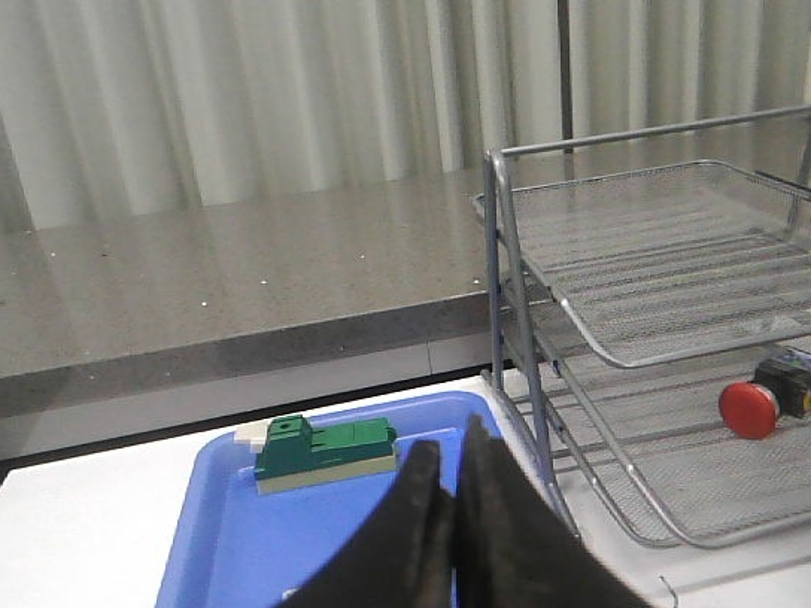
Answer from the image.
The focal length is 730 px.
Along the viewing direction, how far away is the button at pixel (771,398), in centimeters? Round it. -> 56 centimeters.
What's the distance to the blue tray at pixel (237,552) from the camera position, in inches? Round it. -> 22 inches.
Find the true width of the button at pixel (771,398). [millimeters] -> 49 millimeters.
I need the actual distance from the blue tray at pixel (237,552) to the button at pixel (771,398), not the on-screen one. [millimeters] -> 424 millimeters.
